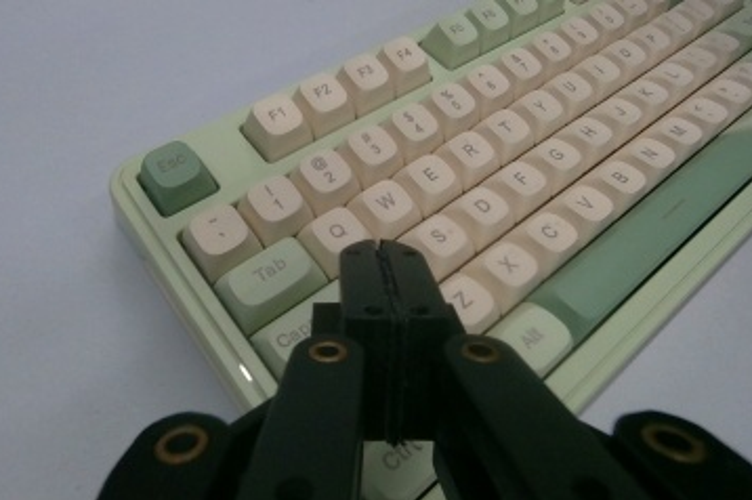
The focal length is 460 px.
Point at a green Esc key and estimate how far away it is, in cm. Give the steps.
Position in the image: (177, 179)
Edge pixels: (158, 149), (190, 203)
Size in the image = √((190 − 158)² + (203 − 149)²) = 63 px
Physical size ≈ 1.9 cm
Depth = focal length × physical size ÷ size in the image = 460 × 1.9 ÷ 63 = 13.9 cm
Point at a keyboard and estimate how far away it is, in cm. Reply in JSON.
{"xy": [538, 141], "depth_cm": 16.6}
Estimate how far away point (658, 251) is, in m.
0.139
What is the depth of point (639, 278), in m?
0.134
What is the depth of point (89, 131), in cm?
19.8
